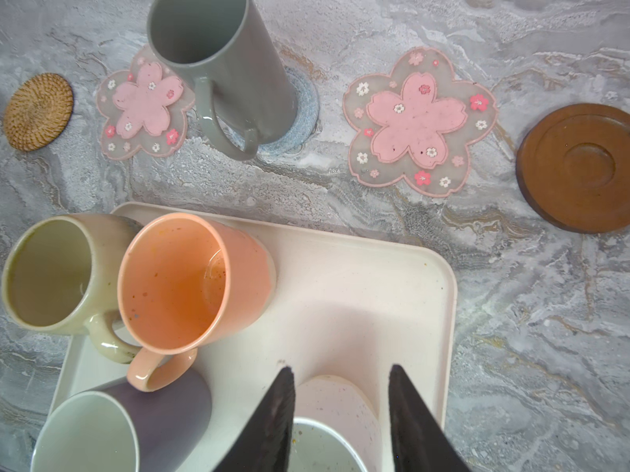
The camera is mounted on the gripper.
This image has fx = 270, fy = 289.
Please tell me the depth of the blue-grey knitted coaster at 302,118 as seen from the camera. 291 millimetres
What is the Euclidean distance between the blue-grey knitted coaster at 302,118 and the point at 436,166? 149 millimetres
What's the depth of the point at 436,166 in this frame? 250 millimetres
